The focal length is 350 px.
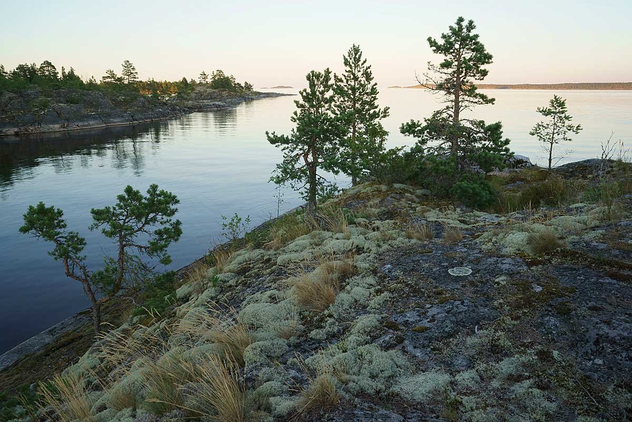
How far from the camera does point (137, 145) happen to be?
60.0m

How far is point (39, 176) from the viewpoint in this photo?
3825 cm

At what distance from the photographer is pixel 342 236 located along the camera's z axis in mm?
8992

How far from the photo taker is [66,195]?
31047 millimetres

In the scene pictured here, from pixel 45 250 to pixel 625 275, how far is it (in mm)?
25476

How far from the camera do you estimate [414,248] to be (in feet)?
24.0

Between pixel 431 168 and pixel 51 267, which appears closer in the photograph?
pixel 431 168

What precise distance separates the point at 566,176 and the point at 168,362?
79.4ft

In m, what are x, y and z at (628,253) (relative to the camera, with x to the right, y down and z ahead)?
(4.82, 0.66, 5.36)

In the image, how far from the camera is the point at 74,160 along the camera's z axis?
47.1 m

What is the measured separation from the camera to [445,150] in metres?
16.0

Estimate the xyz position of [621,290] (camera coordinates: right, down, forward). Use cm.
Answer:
(391, 101, 443)

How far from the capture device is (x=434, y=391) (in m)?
3.52

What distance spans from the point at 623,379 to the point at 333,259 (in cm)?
472

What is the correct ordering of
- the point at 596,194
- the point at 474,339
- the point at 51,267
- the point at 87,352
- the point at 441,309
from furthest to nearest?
the point at 51,267
the point at 596,194
the point at 87,352
the point at 441,309
the point at 474,339

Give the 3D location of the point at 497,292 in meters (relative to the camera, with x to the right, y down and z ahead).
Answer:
(2.59, 1.16, 4.95)

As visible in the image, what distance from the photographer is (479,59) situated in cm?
1503

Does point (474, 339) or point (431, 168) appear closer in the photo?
point (474, 339)

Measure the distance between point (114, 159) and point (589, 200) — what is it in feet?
175

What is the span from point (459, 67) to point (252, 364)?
15.9 meters

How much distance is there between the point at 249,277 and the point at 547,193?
508 inches

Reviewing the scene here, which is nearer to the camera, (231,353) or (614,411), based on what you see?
(614,411)

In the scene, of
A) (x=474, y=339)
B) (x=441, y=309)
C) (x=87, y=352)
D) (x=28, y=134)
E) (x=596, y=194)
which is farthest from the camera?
(x=28, y=134)
